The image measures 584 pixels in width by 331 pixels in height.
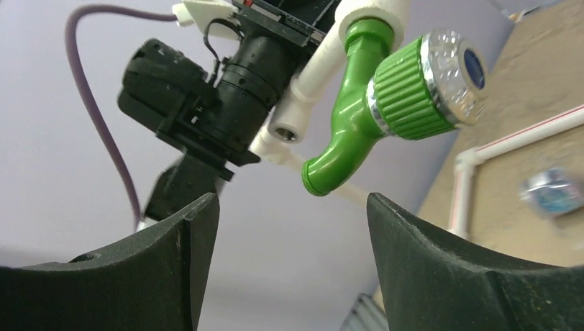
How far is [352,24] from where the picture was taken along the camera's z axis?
176 mm

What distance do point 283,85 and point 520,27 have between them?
25.87 inches

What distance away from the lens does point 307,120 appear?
30.9cm

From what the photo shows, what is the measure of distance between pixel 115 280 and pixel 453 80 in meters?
0.113

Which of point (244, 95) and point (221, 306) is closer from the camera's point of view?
point (244, 95)

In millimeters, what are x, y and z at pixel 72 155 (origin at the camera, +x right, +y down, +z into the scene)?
(-413, -18, 587)

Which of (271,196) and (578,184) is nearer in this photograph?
(578,184)

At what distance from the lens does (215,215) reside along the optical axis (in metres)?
0.143

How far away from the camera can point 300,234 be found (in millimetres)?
668

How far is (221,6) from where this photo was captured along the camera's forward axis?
0.945 ft

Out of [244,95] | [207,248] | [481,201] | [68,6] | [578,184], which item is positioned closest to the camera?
[207,248]

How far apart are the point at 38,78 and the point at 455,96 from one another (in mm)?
713

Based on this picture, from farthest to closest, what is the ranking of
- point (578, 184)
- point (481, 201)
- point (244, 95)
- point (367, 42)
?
point (481, 201) → point (578, 184) → point (244, 95) → point (367, 42)

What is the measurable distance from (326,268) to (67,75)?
63.9 cm

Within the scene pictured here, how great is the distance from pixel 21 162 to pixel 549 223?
86.3 cm

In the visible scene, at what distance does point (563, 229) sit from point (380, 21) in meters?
0.403

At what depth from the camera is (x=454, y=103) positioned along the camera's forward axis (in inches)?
4.17

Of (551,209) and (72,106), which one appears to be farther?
(72,106)

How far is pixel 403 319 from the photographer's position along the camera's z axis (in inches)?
3.99

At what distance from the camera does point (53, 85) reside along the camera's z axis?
1.895ft

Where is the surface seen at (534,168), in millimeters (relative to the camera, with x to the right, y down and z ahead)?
(370, 4, 467)

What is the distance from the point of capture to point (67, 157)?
0.586m

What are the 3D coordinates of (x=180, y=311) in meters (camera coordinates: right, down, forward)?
(-0.036, 0.047, 0.101)
